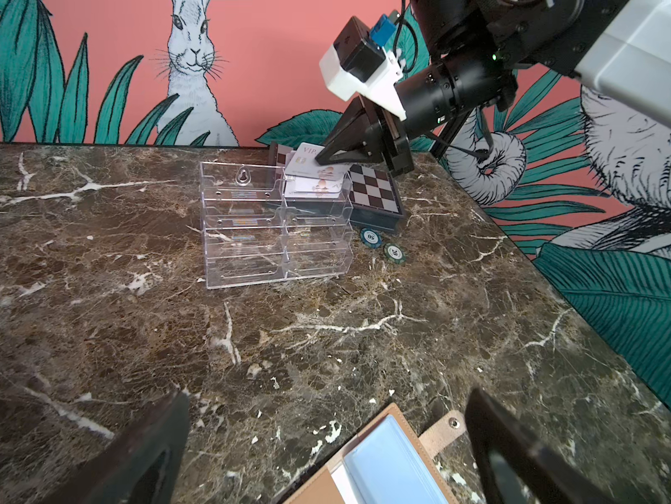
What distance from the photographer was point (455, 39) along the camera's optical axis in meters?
0.28

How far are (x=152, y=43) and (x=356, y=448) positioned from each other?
0.55 metres

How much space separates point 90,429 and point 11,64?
1.379 feet

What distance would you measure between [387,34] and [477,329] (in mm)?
402

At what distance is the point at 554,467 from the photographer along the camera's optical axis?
65 mm

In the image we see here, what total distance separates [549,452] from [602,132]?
727 mm

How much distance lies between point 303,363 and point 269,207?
7.28 inches

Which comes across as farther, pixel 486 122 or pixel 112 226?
pixel 486 122

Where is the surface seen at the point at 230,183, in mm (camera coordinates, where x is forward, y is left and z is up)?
(346, 132, 81)

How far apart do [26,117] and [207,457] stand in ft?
1.59

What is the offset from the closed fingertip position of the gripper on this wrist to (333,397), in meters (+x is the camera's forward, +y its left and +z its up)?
(0.220, -0.001, -0.101)

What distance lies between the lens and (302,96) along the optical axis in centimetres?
54.5

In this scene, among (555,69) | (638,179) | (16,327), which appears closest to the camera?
(555,69)

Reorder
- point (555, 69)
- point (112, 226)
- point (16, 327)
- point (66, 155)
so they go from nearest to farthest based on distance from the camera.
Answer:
point (555, 69) → point (16, 327) → point (112, 226) → point (66, 155)

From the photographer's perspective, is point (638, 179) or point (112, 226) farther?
point (638, 179)

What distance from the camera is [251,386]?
0.29 meters

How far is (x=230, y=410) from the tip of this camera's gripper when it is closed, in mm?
225

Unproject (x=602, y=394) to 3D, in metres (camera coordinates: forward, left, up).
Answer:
(0.461, -0.411, -0.205)

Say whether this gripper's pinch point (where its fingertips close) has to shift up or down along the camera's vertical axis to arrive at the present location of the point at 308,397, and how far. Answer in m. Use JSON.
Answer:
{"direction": "down", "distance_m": 0.098}

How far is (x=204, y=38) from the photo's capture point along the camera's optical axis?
0.41 meters

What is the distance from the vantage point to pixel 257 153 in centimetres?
52.8

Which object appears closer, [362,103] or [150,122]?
[362,103]

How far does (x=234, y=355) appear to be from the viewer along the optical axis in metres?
0.30

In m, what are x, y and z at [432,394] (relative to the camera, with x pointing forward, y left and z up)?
(0.360, -0.119, -0.164)

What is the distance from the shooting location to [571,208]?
2.039ft

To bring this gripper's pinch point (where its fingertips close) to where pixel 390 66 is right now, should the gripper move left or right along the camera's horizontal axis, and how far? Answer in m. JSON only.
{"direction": "right", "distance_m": 0.050}

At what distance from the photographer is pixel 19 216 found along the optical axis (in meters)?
0.31
